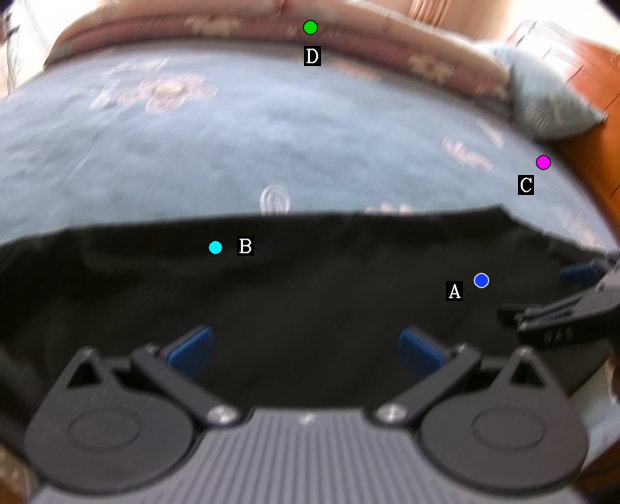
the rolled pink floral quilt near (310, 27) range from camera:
25.3 inches
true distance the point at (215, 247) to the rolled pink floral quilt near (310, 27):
32.8 inches
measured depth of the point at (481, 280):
9.8 inches
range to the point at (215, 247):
7.9 inches
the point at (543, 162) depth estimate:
23.7 inches
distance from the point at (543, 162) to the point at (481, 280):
27.9 inches
